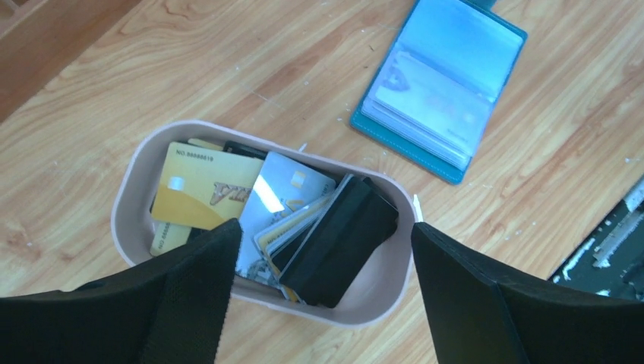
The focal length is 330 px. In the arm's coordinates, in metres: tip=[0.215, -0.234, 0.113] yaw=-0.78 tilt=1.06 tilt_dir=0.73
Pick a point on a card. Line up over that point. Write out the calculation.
Card: at (209, 177)
Spot straight below the gripper: (317, 232)
Offset right in the picture ≈ -0.074 m
Offset up in the picture ≈ 0.035 m
Picture right, in the arm's axes = (cos(yaw), sin(yaw)) = (cos(-0.78), sin(-0.78)) = (0.711, -0.703)
Picture up, in the arm's axes = (-sin(yaw), cos(yaw)) = (0.703, 0.711)
Move = offset right × picture right + offset up × picture up = -0.074 × (0.711, -0.703) + 0.035 × (0.703, 0.711) = (-0.028, 0.077) m
Target = tip + move = (0.215, -0.234) + (-0.028, 0.077) = (0.187, -0.157) m
Length of the move = √((-0.028)² + 0.077²) = 0.082 m
Lined up already (within 0.02 m)? 0.082 ≥ 0.02, so no
